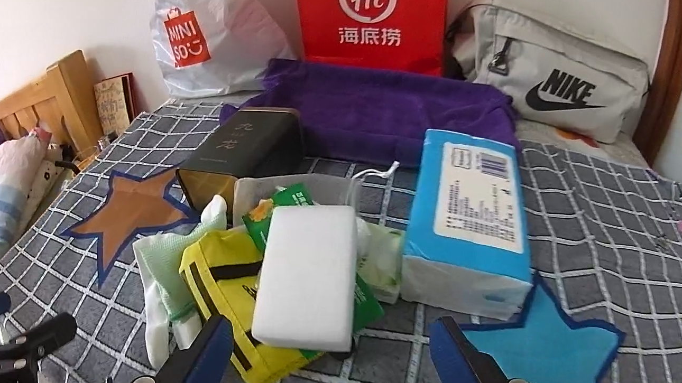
If the image were flipped horizontally, which would be further left, the blue tissue pack or the yellow pouch?
Answer:
The blue tissue pack.
Suppose the blue tissue pack stays put and the yellow pouch gets nudged toward it. Seen from the camera, does the yellow pouch slide right or left?
Answer:
Right.
